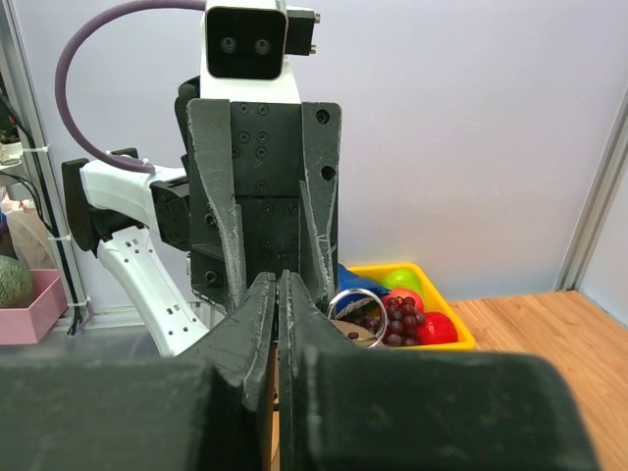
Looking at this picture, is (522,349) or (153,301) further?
(522,349)

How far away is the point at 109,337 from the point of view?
730mm

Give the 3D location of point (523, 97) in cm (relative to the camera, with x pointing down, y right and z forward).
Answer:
(-24.2, 36.5, 76.7)

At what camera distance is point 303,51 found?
236 mm

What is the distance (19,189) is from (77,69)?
21.7 cm

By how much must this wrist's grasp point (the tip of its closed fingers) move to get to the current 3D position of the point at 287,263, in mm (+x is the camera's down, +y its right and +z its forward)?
(-2, 5, 80)

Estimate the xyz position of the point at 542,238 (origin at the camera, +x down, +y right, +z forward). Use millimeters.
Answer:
(7, 472, 914)

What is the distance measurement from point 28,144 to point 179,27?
295 millimetres

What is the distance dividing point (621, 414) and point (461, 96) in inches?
21.38

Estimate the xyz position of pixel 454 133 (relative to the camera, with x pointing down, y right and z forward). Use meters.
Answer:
(-0.182, 0.250, 0.775)

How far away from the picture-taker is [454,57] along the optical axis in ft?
2.340

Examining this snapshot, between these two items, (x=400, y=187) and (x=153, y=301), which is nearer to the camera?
(x=153, y=301)

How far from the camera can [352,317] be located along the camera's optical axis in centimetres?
75.1

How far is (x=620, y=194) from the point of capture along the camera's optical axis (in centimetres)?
84.5

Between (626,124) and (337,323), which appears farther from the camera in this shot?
(626,124)

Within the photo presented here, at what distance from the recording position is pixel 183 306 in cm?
51.9

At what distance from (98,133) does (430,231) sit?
2.076ft

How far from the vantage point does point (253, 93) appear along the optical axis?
22.6 cm

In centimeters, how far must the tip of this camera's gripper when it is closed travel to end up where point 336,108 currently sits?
11.3

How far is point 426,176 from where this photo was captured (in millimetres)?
803

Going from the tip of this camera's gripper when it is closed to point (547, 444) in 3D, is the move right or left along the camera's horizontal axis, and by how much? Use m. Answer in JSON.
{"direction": "right", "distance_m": 0.036}

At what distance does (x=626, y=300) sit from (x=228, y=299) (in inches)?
35.61

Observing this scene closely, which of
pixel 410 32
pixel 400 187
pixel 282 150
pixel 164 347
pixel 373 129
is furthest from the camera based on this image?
pixel 400 187

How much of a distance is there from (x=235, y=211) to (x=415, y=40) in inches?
24.29

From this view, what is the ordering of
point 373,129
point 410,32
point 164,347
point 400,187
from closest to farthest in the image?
point 164,347 → point 410,32 → point 373,129 → point 400,187

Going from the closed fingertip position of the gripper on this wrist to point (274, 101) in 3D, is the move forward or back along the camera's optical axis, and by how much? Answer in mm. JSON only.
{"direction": "forward", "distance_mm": 77}

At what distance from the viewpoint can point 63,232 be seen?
27.19 inches
